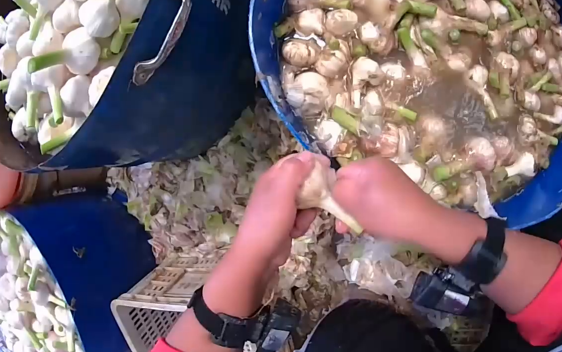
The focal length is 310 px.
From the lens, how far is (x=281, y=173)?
0.255m

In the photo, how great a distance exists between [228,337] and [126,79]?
28.6 cm

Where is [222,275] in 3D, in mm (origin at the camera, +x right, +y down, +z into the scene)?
(-53, 89, 260)

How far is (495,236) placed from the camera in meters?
0.206

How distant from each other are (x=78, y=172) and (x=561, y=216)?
1.292 metres

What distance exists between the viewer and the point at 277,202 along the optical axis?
0.254 metres

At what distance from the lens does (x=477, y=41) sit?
40.3 cm

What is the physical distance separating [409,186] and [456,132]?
0.889 feet

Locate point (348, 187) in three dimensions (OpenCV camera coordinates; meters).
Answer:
(0.060, 0.010, 0.267)

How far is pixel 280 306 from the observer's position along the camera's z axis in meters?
0.288

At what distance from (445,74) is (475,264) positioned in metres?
0.332

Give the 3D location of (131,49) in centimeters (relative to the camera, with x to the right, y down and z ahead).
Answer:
(-15.9, -13.0, 27.2)

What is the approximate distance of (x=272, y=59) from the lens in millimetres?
442

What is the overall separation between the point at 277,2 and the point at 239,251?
0.379 meters

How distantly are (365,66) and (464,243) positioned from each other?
300 millimetres

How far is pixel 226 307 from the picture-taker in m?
0.257

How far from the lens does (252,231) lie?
25.8 centimetres

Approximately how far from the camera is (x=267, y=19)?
1.349 ft
